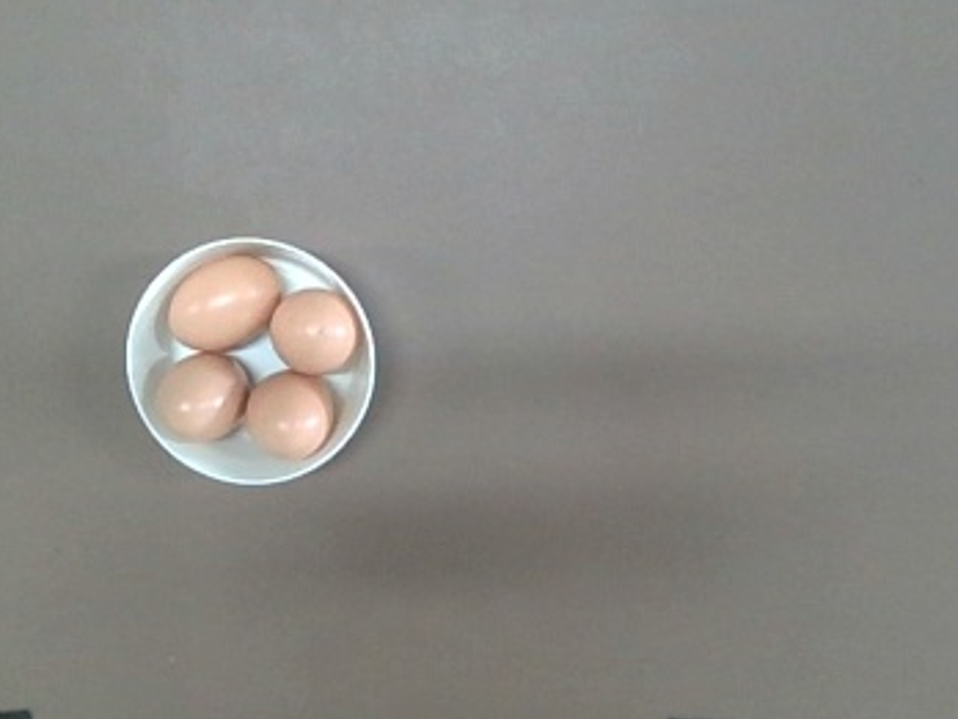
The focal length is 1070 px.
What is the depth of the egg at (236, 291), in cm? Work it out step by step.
Physical size: about 5.5 cm
Edges: (186, 342), (266, 262)
Size in pixels = sqrt((266 - 186)^2 + (342 - 262)^2) = 113 px
Depth = focal length * physical size / size in pixels = 1070 * 5.5 / 113 = 52.1 cm
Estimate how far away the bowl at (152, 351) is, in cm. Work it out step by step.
Physical size: about 12.0 cm
Edges: (250, 238), (250, 483)
Size in pixels = 483 - 238 = 245 px
Depth = focal length * physical size / size in pixels = 1070 * 12.0 / 245 = 52.4 cm
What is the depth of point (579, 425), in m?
0.557
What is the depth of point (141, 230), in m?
0.545
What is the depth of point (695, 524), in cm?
56.4
